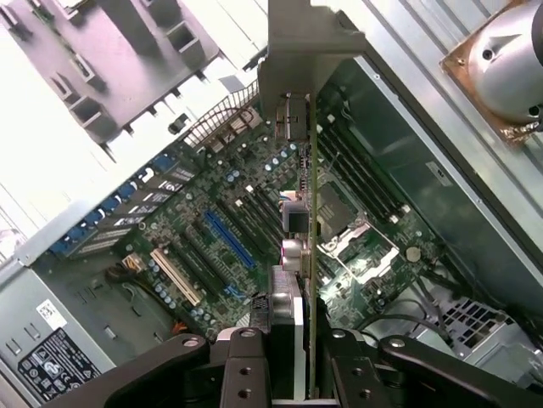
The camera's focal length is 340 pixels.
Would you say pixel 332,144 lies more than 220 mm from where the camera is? Yes.
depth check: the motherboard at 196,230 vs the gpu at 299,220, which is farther The motherboard is the farther one.
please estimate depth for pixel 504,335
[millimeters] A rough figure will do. About 353 mm.
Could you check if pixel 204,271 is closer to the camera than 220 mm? No.
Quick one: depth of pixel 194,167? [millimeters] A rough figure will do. Close to 387 mm.
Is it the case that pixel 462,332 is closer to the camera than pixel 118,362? No.
